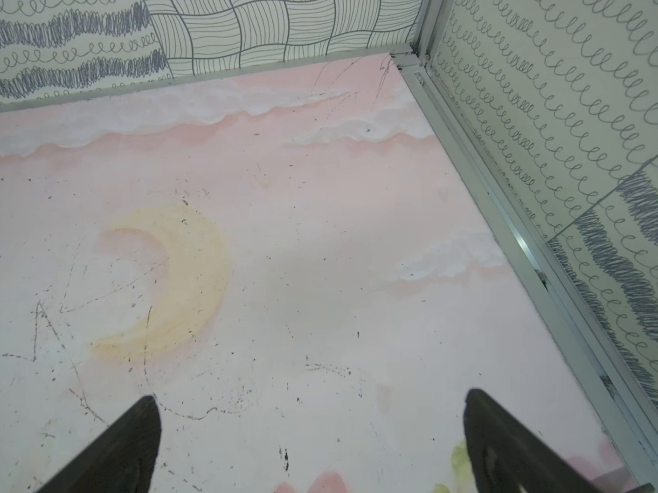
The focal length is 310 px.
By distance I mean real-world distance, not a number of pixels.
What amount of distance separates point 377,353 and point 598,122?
0.29 metres

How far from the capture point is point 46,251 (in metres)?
0.29

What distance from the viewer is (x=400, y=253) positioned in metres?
0.32

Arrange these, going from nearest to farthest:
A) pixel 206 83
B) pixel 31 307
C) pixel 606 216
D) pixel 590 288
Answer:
pixel 31 307, pixel 606 216, pixel 590 288, pixel 206 83

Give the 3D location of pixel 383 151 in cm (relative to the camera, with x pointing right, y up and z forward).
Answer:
(6.4, 10.8, 37.9)

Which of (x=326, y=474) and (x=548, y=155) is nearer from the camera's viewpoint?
(x=326, y=474)

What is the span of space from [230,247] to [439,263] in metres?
0.21

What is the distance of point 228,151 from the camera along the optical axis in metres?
0.36

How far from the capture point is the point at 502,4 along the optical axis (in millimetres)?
375

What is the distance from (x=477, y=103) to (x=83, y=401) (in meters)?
0.55

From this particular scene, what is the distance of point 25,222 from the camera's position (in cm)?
30.4

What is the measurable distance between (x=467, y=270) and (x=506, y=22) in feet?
0.93

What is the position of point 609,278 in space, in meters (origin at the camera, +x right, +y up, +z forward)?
(0.275, -0.029, 0.332)

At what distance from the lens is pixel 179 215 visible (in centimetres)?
32.1

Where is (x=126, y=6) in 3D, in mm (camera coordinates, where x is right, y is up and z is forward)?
(-245, 270, 350)

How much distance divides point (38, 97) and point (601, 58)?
657mm

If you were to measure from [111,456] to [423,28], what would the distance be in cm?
57.7

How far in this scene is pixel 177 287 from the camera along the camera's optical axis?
288mm

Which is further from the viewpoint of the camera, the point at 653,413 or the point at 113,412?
the point at 653,413

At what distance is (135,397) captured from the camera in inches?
9.69

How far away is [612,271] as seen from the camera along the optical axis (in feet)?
1.07

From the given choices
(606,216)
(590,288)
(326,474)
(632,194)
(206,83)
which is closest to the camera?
(326,474)

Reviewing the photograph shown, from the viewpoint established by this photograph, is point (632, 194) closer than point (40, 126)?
Yes
